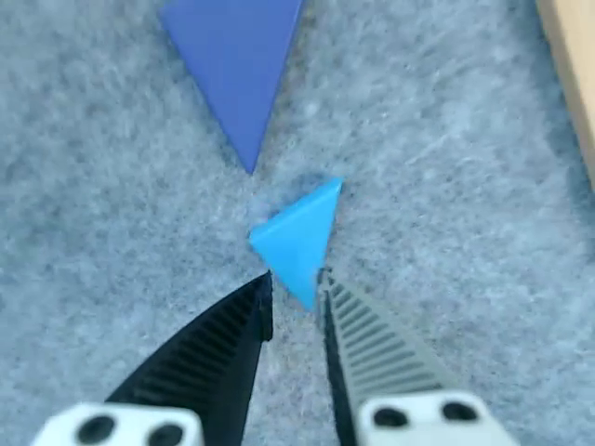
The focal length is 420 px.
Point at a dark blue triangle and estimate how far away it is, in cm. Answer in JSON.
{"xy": [237, 65], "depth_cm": 10.8}
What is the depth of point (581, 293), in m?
0.147
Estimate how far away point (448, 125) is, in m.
0.123
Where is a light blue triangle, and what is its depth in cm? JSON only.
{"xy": [299, 237], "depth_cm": 13.1}
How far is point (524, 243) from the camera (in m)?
0.140
